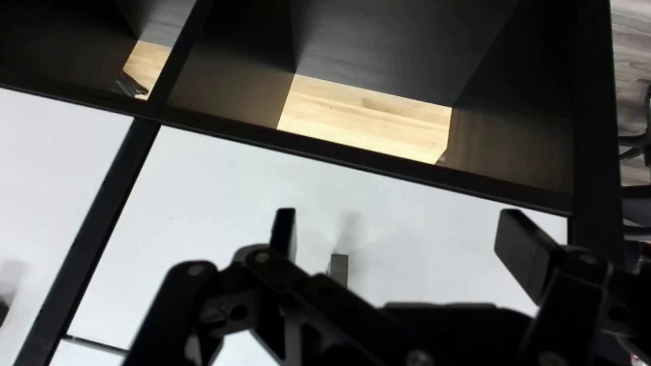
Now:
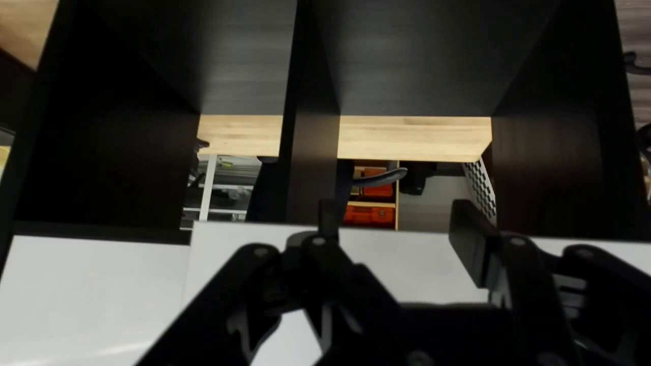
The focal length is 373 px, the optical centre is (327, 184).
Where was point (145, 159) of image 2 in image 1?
[46, 53]
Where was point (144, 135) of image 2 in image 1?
[51, 25]
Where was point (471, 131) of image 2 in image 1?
[429, 129]
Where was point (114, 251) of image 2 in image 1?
out of view
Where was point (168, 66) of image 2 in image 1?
out of view
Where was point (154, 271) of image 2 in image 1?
out of view
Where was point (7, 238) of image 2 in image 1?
out of view
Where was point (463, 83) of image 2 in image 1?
[429, 53]
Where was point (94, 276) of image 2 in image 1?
out of view
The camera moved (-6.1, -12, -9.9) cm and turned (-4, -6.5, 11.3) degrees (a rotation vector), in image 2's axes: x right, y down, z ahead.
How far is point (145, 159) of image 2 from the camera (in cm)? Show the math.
Same point in image 1: (46, 53)
Lens distortion: small
Without the rotation = (46, 53) rotated by (4, 6.5, -11.3) degrees = (81, 86)
Shift in y = 86 - 159 = -73 px
Pixels from centre = 86 - 184 = -98 px
Depth = (focal length * move down - pixels from centre * move ahead) / shift = (373 * (-12) - (-98) * (-9.9)) / (-73) = (-4476 - 970.2) / (-73) = -5446.2 / (-73) = 74.6 cm
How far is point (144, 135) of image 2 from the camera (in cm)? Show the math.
Same point in image 1: (51, 25)
Lens distortion: small
Without the rotation = (51, 25) rotated by (4, 6.5, -11.3) degrees = (79, 58)
Shift in y = 58 - 135 = -77 px
Pixels from centre = 58 - 184 = -126 px
Depth = (focal length * move down - pixels from centre * move ahead) / shift = (373 * (-12) - (-126) * (-9.9)) / (-77) = (-4476 - 1247.4) / (-77) = -5723.4 / (-77) = 74.3 cm
